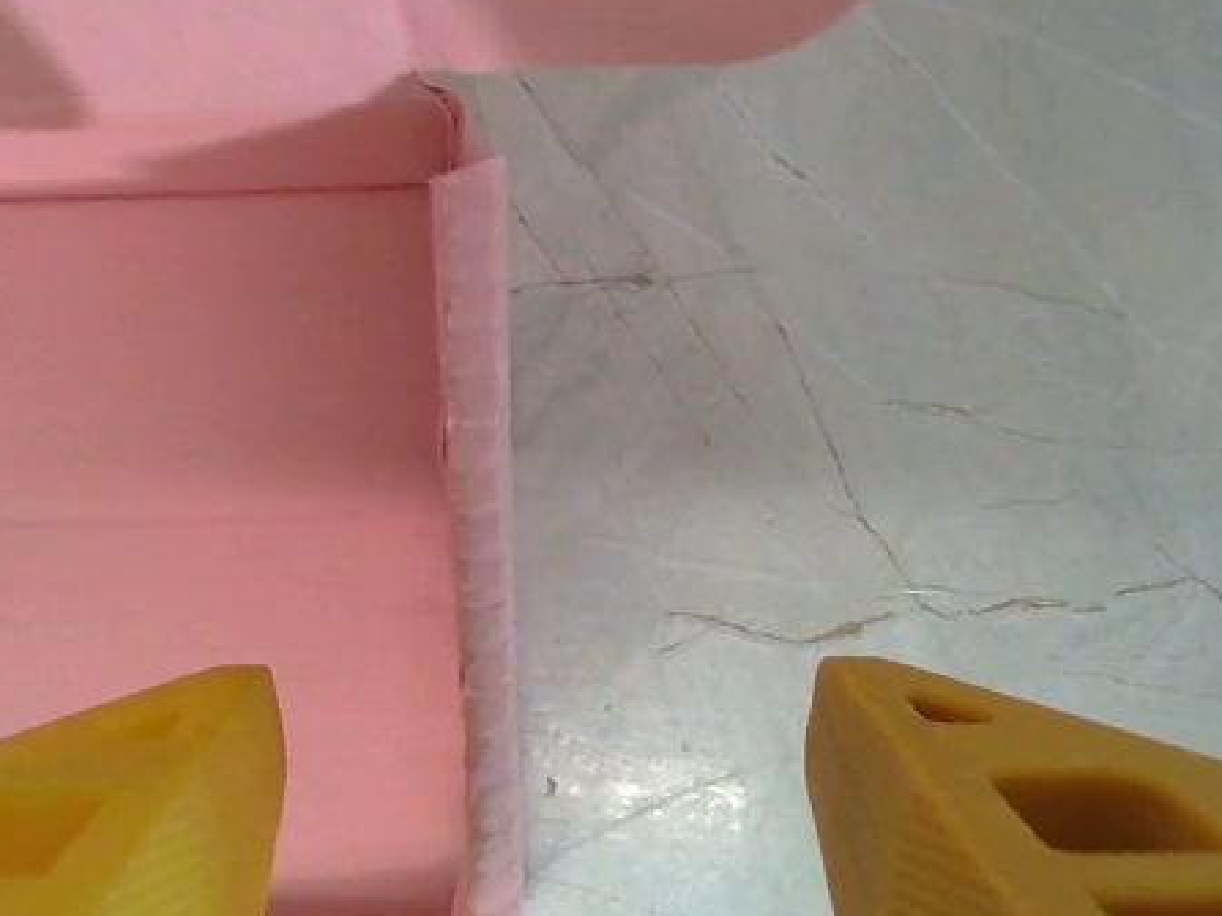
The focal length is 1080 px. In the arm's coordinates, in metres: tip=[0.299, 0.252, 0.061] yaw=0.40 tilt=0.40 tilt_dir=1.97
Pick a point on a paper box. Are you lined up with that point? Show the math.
Paper box: at (86, 313)
Going straight down, the gripper lands at: (540, 563)
Gap right in the picture ≈ -0.059 m
Gap up in the picture ≈ 0.033 m
Picture right, in the arm's axes = (cos(yaw), sin(yaw)) = (cos(0.40), sin(0.40)) = (0.921, 0.389)
Picture up, in the arm's axes = (-sin(yaw), cos(yaw)) = (-0.389, 0.921)
Move = gap right · picture right + gap up · picture up = -0.059 · (0.921, 0.389) + 0.033 · (-0.389, 0.921) = (-0.067, 0.007) m
New position = tip + move = (0.299, 0.252) + (-0.067, 0.007) = (0.232, 0.259) m
Length of the move = √((-0.067)² + 0.007²) = 0.067 m
Lined up (within 0.02 m)? 0.067 ≥ 0.02, so no
